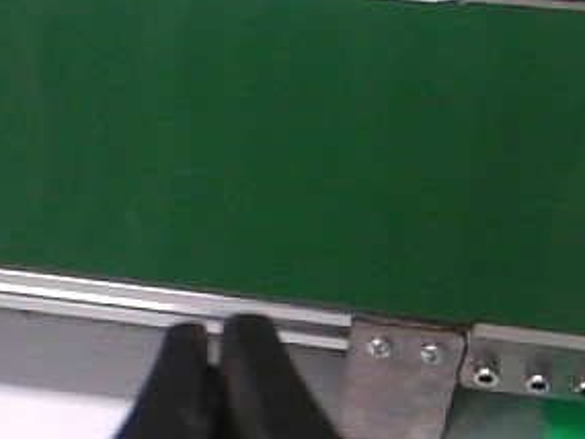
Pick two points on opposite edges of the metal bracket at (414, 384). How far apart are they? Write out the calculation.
Physical size ≈ 3.3 cm
Edges: (346, 376), (454, 389)
Size in the image = √((454 - 346)² + (389 - 376)²) = 109 px
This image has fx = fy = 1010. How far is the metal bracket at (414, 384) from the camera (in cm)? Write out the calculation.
Distance = focal length × physical size / size in the image = 1010 × 3.3 / 109 = 30.6 cm
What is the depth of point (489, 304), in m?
0.295
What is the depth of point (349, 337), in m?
0.298
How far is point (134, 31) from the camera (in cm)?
38.1
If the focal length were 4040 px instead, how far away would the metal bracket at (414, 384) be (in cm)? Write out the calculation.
Distance = focal length × physical size / size in the image = 4040 × 3.3 / 109 = 122.3 cm
